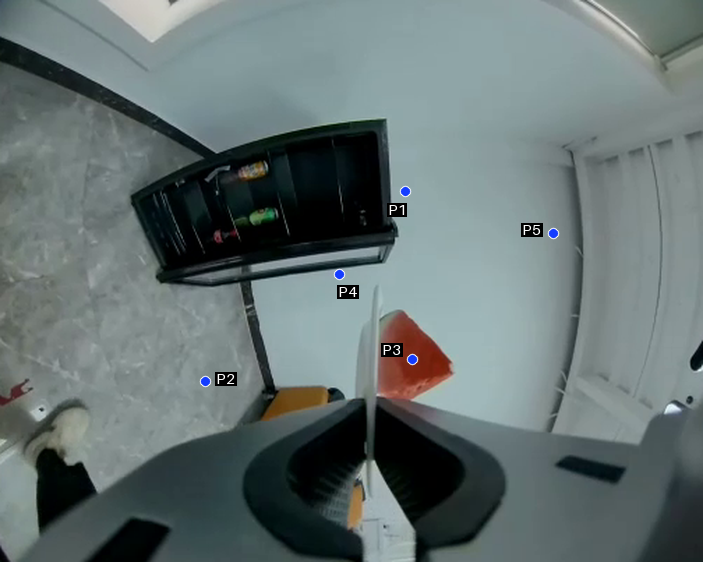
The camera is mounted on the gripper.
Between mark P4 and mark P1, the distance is 68.5 cm.
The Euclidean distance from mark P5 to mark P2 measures 249.9 cm.
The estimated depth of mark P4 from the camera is 138.6 cm.
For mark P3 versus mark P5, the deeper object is mark P5.
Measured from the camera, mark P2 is 101.2 cm away.
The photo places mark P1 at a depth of 128.4 cm.
